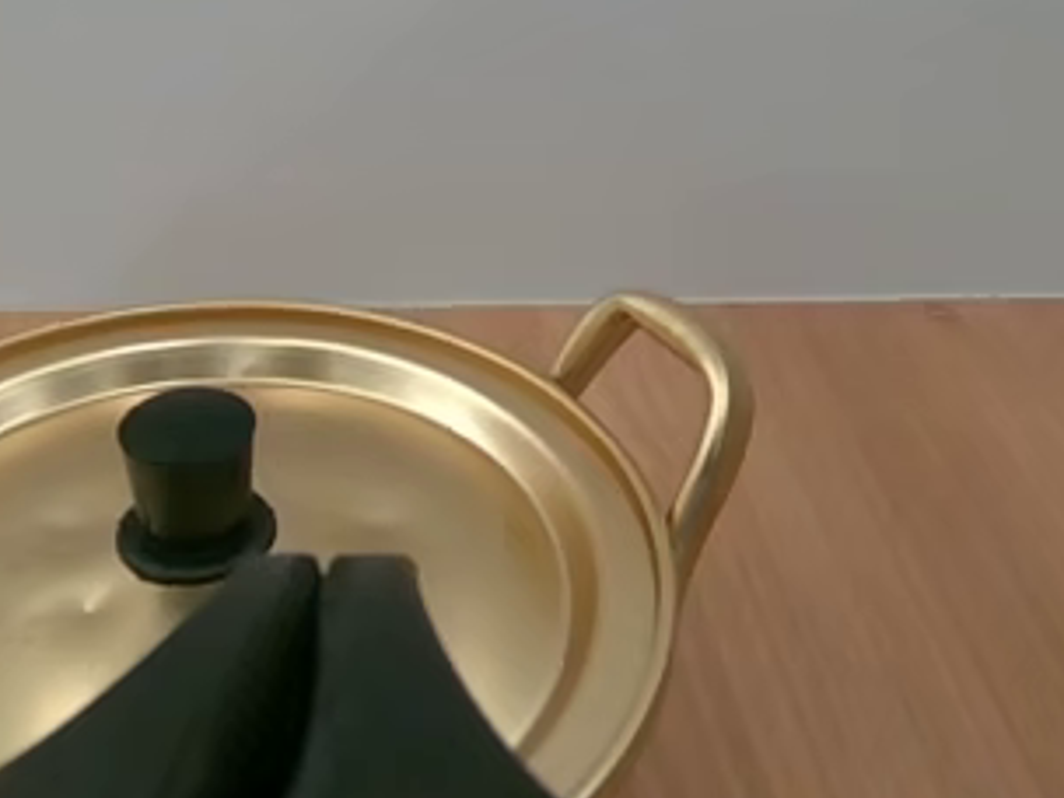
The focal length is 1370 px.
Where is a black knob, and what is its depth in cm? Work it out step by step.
Position in the image: (197, 516)
Opposite edges: (197, 390), (197, 582)
Apparent size = 582 − 390 = 192 px
True size ≈ 3.2 cm
Depth = focal length × true size / apparent size = 1370 × 3.2 / 192 = 22.8 cm
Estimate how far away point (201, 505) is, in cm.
21.7
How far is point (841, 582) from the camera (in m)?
0.336
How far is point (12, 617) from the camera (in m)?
0.219
